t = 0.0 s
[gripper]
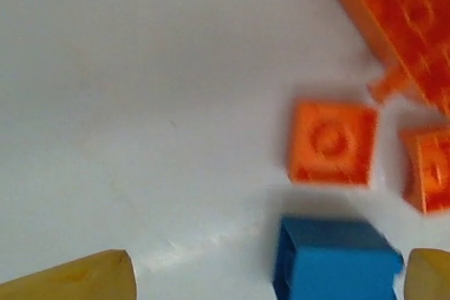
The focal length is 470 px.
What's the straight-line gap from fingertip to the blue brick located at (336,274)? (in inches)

3.2 inches.

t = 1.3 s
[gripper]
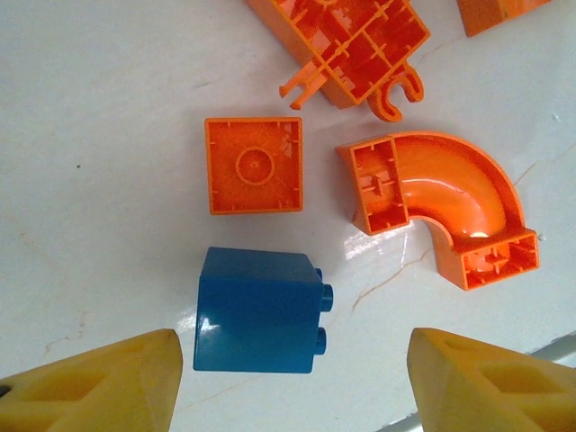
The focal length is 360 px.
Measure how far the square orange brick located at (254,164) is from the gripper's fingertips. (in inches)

2.4 inches.

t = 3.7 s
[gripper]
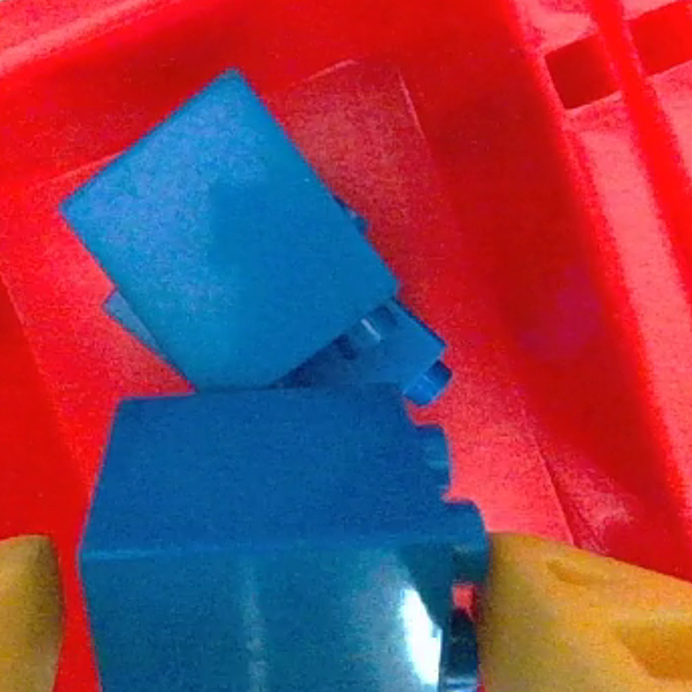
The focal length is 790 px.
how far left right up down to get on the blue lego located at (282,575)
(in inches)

Right: 0.1 inches, up: 0.4 inches.

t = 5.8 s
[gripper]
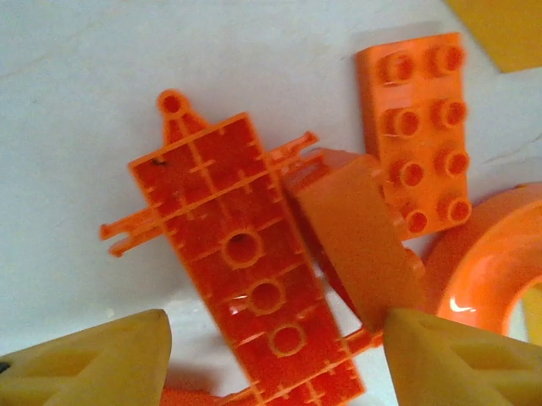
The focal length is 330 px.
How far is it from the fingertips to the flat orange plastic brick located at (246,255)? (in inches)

0.9 inches.

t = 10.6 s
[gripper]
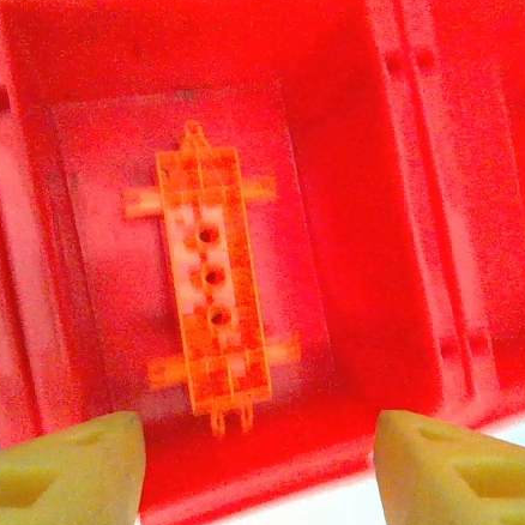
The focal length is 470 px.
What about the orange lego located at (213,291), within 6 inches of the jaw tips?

Yes.

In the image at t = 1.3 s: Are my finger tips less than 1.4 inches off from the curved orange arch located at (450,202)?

No.

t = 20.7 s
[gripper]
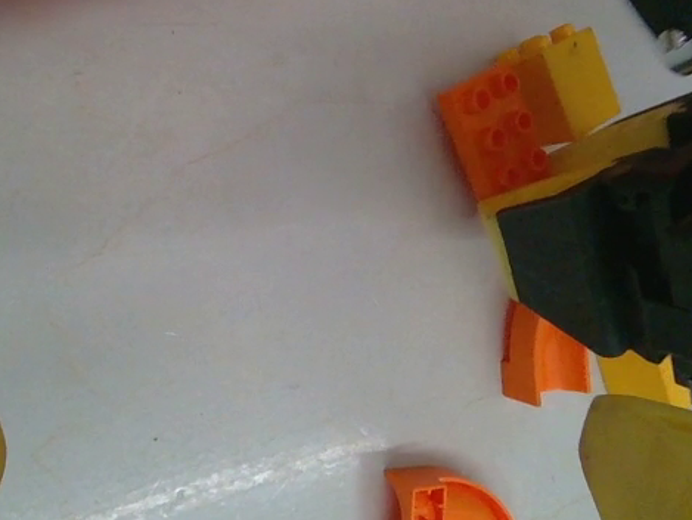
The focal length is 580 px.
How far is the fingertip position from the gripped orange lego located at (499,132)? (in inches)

6.8 inches.

